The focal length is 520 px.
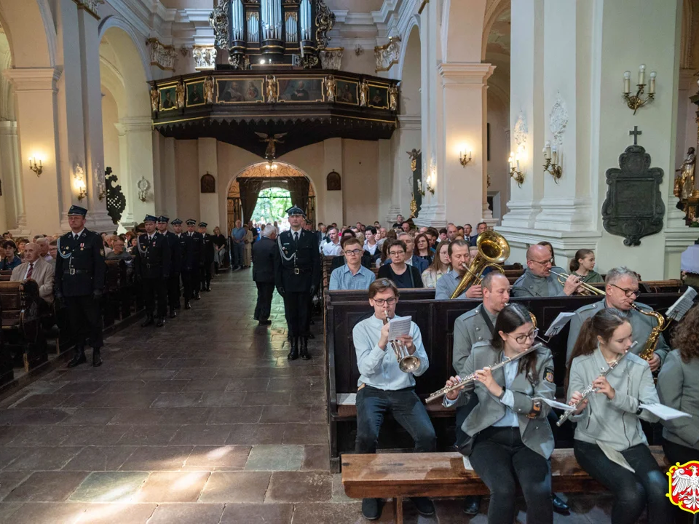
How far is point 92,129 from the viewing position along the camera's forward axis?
1202 cm

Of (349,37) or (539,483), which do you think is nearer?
(539,483)

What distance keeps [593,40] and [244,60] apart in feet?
41.4

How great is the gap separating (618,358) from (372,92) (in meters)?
14.0

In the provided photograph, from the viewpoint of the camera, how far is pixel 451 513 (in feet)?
10.3

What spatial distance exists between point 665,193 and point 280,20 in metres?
13.6

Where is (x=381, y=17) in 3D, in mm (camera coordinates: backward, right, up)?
(-17684, 1076, 8352)

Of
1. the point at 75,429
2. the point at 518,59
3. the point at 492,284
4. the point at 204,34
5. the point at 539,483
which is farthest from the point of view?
the point at 204,34

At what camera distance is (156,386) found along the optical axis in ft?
17.9

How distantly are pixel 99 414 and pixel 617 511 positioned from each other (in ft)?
13.8

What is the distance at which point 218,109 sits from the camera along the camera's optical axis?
1440cm

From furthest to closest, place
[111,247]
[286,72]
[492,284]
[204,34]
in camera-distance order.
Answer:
[204,34] → [286,72] → [111,247] → [492,284]

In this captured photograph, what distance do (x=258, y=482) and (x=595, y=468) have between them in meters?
2.09

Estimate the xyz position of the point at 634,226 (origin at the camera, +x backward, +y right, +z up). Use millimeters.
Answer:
(-5909, 3218, 399)

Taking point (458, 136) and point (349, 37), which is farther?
point (349, 37)

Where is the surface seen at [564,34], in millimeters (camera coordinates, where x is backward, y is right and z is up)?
(-6171, 2544, 2693)

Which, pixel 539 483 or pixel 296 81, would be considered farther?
pixel 296 81

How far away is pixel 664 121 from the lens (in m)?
5.92

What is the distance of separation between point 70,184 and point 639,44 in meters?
10.7

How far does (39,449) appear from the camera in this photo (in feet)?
13.1

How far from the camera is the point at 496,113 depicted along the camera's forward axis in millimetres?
21137

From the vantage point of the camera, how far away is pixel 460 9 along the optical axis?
1016 centimetres

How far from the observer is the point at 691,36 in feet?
37.2
